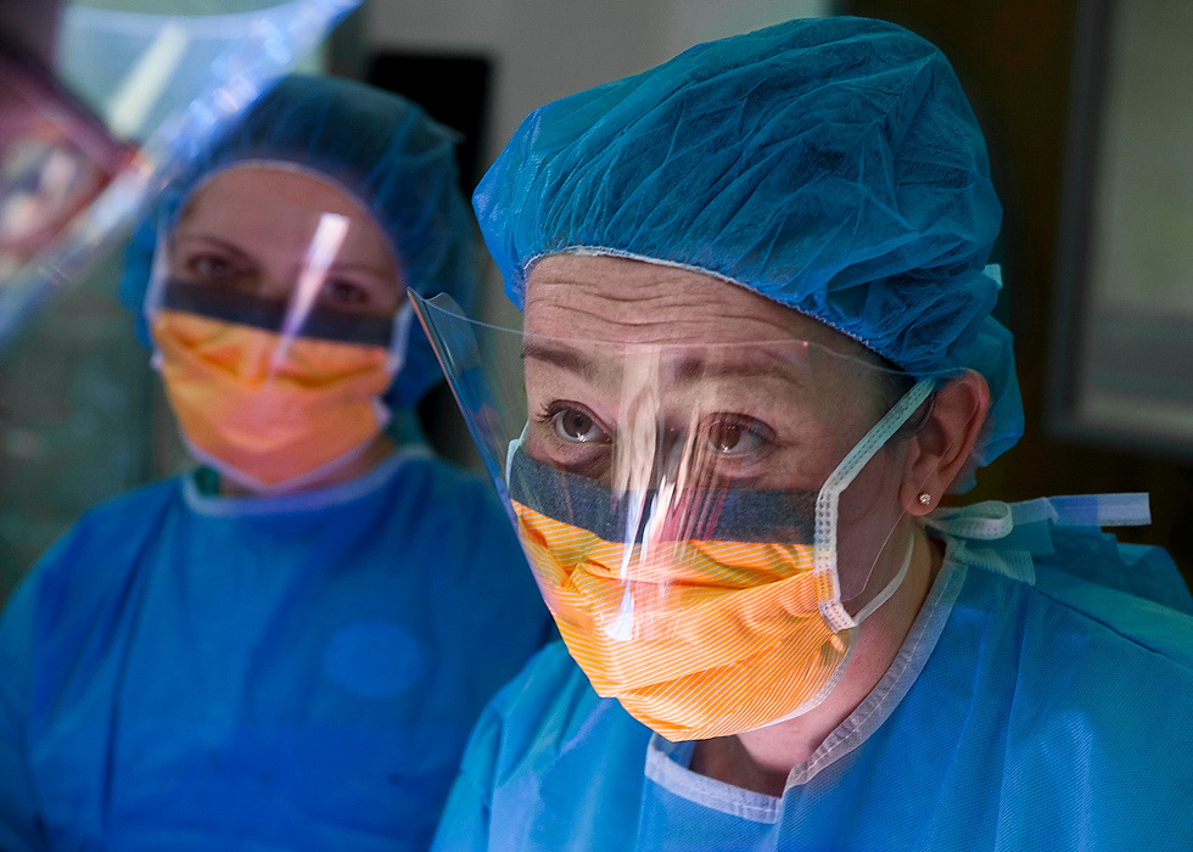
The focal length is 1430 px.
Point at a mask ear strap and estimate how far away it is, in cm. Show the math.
Position in the image: (833, 500)
Edges: (821, 612), (920, 379)
Apparent size = √((920 - 821)² + (612 - 379)²) = 253 px
Real size ≈ 8.9 cm
Depth = focal length · real size / apparent size = 1430 · 8.9 / 253 = 50.3 cm
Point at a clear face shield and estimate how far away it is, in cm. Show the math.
Position in the image: (696, 509)
Edges: (412, 297), (868, 615)
Apparent size = √((868 - 412)² + (615 - 297)²) = 556 px
Real size ≈ 19.3 cm
Depth = focal length · real size / apparent size = 1430 · 19.3 / 556 = 49.6 cm
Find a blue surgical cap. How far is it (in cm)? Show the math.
Position in the image: (784, 192)
Edges: (521, 124), (989, 241)
Apparent size = √((989 - 521)² + (241 - 124)²) = 482 px
Real size ≈ 17.1 cm
Depth = focal length · real size / apparent size = 1430 · 17.1 / 482 = 50.7 cm
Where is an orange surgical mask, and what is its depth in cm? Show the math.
Position in the image: (690, 623)
Edges: (533, 569), (844, 667)
Apparent size = √((844 - 533)² + (667 - 569)²) = 326 px
Real size ≈ 11.4 cm
Depth = focal length · real size / apparent size = 1430 · 11.4 / 326 = 50.0 cm
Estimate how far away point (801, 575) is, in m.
0.494
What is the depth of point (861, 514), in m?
0.506
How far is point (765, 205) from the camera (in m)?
0.496
